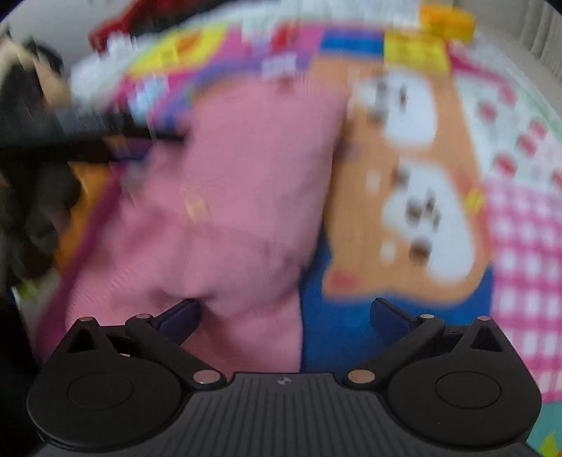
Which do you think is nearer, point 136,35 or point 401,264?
point 401,264

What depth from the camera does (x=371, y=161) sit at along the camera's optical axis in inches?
8.22

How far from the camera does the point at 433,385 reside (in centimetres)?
4.9

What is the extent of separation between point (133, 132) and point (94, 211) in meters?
0.168

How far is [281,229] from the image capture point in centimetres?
14.8

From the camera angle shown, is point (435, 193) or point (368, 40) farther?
point (368, 40)

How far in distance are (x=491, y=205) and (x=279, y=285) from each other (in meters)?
0.190

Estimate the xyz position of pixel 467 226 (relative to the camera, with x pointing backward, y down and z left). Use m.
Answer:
(-0.172, -0.010, -0.146)

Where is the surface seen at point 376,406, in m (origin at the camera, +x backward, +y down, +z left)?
(-0.046, 0.037, -0.020)

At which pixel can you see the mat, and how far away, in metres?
(421, 210), 0.184 metres

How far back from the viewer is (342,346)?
15.6 centimetres

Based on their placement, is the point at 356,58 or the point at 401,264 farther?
the point at 356,58

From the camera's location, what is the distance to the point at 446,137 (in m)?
0.211

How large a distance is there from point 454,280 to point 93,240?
33.1 centimetres

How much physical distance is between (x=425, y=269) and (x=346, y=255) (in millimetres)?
59

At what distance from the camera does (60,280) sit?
0.208m

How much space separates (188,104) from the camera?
0.294 m

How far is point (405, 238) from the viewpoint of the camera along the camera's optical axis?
7.02 inches
